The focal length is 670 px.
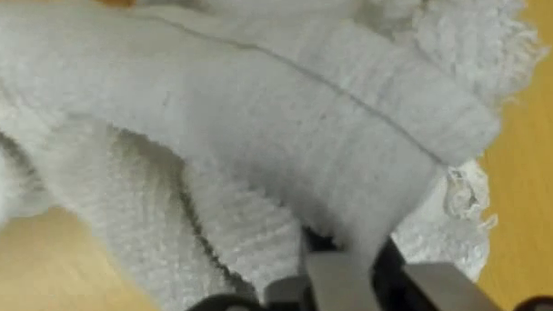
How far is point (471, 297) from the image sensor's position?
125 mm

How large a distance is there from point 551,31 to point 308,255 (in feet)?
0.904

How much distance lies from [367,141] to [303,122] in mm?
15

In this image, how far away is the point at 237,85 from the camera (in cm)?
15.3

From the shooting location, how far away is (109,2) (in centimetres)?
29.5

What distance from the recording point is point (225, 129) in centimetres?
15.4

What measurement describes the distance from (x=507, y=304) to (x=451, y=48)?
1.043ft

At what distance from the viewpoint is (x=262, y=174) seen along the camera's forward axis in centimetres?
15.4

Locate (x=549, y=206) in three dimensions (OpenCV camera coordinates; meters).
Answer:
(0.161, 0.031, 0.408)

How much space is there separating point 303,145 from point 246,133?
14 mm

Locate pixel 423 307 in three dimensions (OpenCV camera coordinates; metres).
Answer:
(0.028, 0.029, 0.128)

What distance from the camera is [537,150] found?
392 millimetres

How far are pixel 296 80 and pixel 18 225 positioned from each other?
0.213m

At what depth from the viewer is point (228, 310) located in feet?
0.382

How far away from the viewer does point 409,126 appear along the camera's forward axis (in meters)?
0.145

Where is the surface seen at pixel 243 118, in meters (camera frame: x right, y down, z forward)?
(-0.008, -0.008, 0.152)

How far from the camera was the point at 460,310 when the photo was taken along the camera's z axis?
0.399 ft
